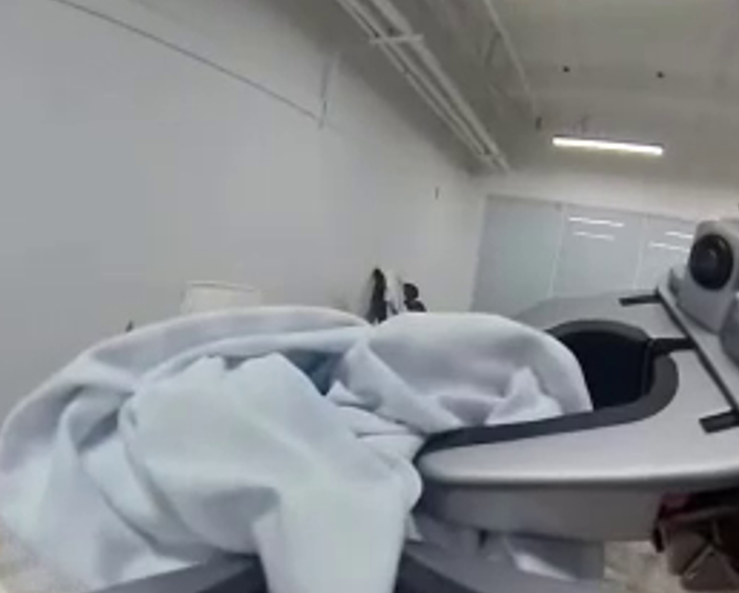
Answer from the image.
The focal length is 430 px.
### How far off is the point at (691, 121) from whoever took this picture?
Roughly 4.62 meters.

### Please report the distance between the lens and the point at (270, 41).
Roughly 2.41 meters.

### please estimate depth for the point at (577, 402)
Roughly 0.13 meters.

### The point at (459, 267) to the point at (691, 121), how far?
Roughly 3.57 meters.

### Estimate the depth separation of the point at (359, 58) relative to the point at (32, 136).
Roughly 1.94 meters.

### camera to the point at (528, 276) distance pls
Roughly 5.81 meters.

